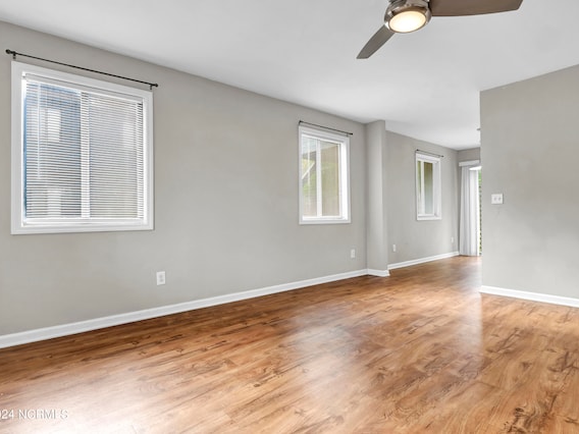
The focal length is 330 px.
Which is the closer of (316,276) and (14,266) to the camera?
(14,266)

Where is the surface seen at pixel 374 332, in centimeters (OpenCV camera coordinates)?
(71, 97, 271)

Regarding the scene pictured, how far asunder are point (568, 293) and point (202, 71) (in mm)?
4540

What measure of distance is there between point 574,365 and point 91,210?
386 centimetres

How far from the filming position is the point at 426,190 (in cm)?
701

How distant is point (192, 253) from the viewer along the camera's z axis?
140 inches

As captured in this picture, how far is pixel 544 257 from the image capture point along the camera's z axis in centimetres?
351

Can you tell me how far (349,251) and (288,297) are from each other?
1.64 metres

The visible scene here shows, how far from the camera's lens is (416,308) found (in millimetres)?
3402

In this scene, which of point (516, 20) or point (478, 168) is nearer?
point (516, 20)

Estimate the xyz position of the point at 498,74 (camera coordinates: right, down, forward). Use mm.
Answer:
(2319, -1573, 3528)

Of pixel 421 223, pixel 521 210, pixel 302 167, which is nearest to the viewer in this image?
pixel 521 210

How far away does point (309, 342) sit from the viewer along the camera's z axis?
252 cm

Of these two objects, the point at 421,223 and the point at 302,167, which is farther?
the point at 421,223

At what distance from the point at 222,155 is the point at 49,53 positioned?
5.56 ft

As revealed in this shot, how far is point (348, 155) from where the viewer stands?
519cm

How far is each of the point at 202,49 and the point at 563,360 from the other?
3740mm

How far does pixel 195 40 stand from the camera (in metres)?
2.89

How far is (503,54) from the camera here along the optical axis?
3.05m

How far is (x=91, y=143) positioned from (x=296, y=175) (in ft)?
7.80

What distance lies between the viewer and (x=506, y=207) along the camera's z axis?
382 cm

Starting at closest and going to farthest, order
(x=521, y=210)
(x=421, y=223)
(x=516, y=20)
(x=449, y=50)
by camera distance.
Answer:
1. (x=516, y=20)
2. (x=449, y=50)
3. (x=521, y=210)
4. (x=421, y=223)

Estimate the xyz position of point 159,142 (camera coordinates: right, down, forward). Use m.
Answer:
(-1.29, -0.75, 3.34)
